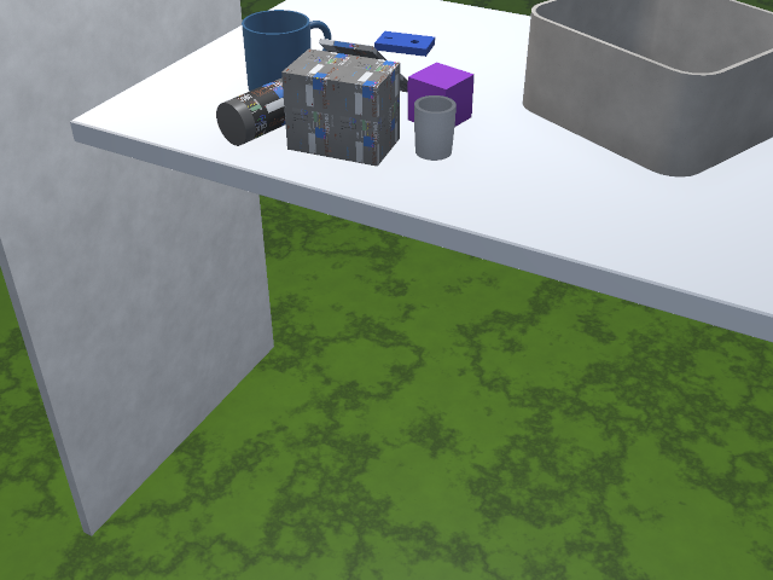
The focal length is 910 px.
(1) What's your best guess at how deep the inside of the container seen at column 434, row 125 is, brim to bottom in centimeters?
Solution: 5
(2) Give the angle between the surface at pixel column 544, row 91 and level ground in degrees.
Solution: 90
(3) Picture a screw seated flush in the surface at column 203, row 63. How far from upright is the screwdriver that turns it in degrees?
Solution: 0
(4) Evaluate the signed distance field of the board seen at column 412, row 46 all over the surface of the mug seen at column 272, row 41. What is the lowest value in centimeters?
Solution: 10
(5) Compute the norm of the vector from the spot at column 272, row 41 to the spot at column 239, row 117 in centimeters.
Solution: 14
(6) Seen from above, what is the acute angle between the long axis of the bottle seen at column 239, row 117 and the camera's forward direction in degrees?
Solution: 42
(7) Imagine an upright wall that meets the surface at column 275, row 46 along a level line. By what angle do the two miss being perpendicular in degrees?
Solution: 90
